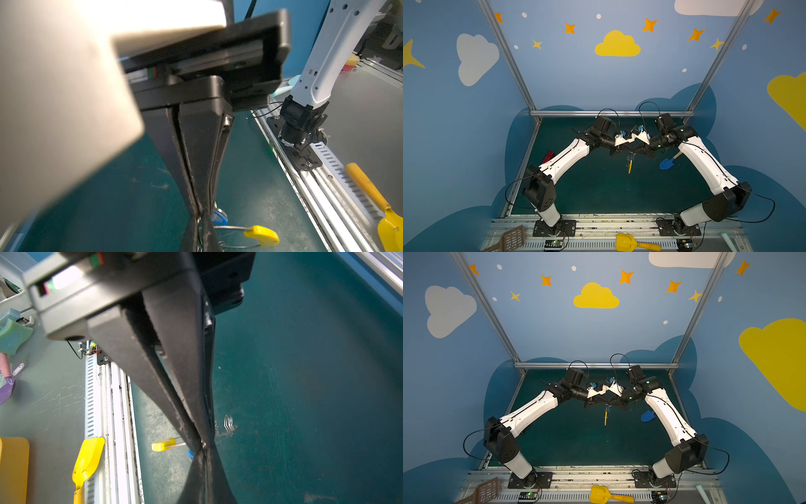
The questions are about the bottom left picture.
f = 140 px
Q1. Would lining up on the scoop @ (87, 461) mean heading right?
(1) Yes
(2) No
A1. (2) No

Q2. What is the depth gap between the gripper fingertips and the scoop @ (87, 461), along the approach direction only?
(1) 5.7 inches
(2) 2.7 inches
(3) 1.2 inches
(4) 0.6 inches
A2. (1) 5.7 inches

